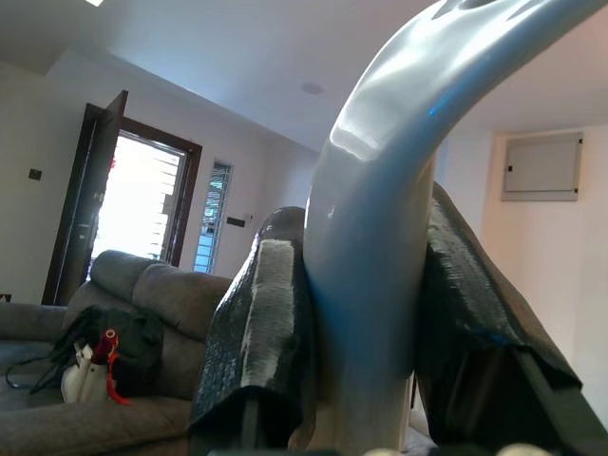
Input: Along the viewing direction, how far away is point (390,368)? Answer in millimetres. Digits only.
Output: 68
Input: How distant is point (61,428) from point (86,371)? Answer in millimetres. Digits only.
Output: 147
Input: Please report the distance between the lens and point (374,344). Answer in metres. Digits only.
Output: 0.066
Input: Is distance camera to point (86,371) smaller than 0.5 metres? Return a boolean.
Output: False
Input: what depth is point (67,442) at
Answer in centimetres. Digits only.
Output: 80.6
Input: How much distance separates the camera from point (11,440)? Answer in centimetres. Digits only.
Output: 78.3
